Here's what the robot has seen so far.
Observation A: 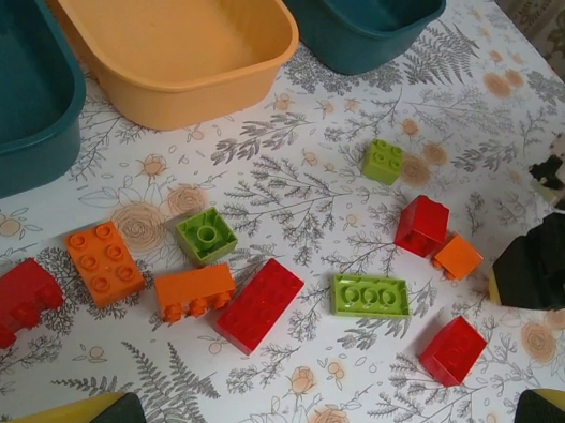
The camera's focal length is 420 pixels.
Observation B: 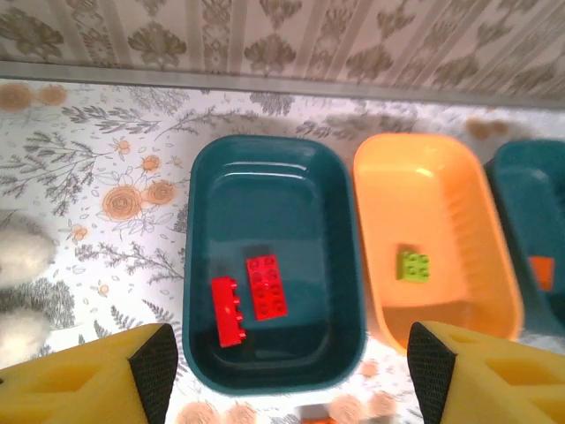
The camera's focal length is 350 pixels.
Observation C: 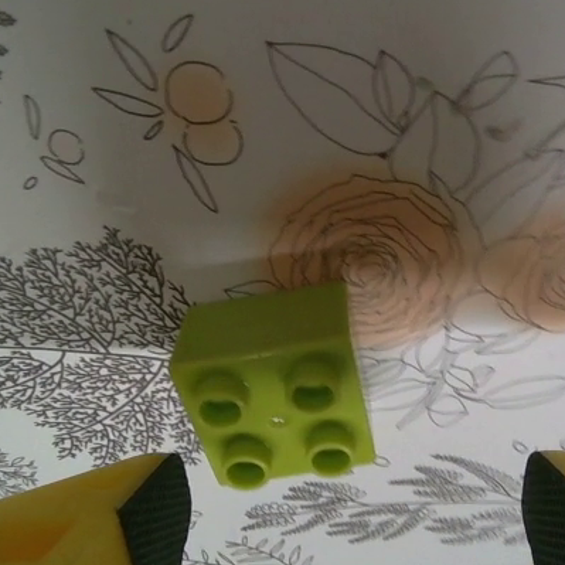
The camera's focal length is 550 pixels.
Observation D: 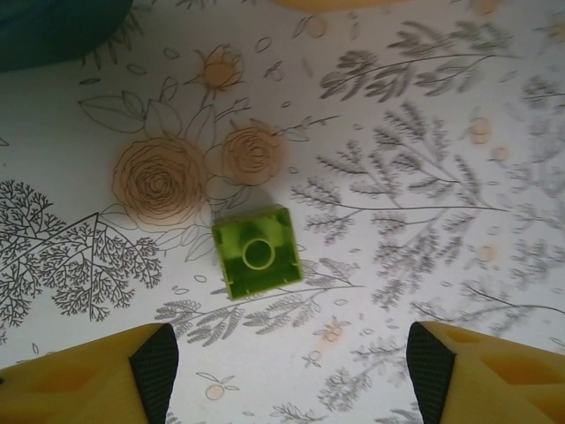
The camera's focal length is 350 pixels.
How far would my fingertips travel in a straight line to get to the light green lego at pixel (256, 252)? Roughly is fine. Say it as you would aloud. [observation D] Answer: fifty-two millimetres
